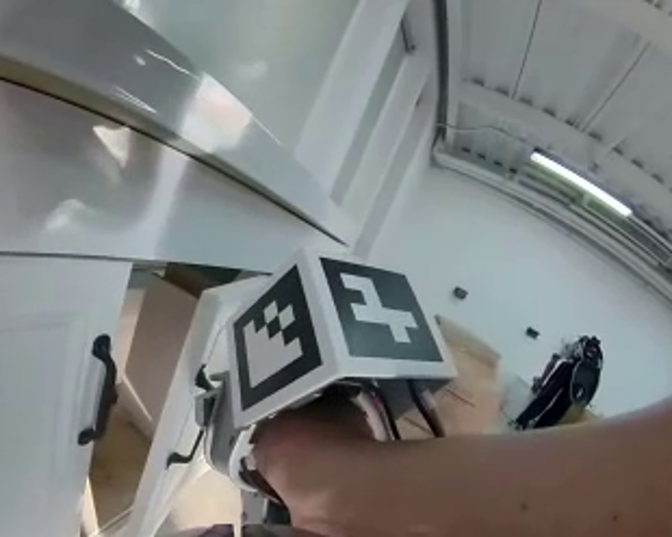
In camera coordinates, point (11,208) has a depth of 12.6 cm.
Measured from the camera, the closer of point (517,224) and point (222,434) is point (222,434).
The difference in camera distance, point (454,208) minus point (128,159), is 465.2 cm.
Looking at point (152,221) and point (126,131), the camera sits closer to point (126,131).
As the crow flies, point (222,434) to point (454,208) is 508.5 cm.
